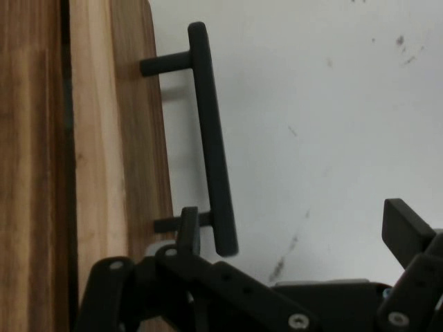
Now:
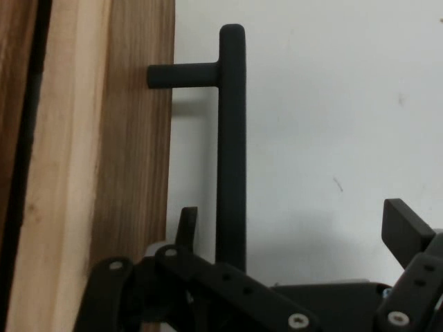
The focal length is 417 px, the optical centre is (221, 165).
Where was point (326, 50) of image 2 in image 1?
[270, 35]
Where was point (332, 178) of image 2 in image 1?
[287, 126]
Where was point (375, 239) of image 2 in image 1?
[322, 164]
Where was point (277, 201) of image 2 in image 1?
[249, 149]
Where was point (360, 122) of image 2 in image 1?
[302, 83]
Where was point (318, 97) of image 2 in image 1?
[269, 70]
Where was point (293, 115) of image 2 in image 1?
[253, 86]
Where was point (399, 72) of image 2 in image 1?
[326, 43]
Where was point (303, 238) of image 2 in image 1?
[271, 172]
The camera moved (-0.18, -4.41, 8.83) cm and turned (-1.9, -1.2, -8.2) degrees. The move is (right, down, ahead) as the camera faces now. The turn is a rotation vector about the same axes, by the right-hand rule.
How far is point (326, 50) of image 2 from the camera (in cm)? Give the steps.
Same point in image 1: (270, 35)
Lens distortion: small
Corrected for the turn = (270, 35) rotated by (1.9, 1.2, 8.2) degrees = (299, 28)
Shift in x = 299 - 326 = -27 px
Pixels from centre = 299 - 221 = 78 px
Depth = (focal length * move right - pixels from centre * move ahead) / shift = (417 * (-0.18) - 78 * 8.83) / (-27) = (-75.06 - 688.74) / (-27) = -763.8 / (-27) = 28.3 cm
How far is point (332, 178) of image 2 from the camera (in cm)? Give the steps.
Same point in image 1: (287, 126)
Lens distortion: small
Corrected for the turn = (287, 126) rotated by (1.9, 1.2, 8.2) degrees = (302, 122)
Shift in y = 122 - 178 = -56 px
Pixels from centre = 122 - 165 = -43 px
Depth = (focal length * move down - pixels from centre * move ahead) / shift = (417 * (-4.41) - (-43) * 8.83) / (-56) = (-1838.97 - (-379.69)) / (-56) = -1459.28 / (-56) = 26.1 cm
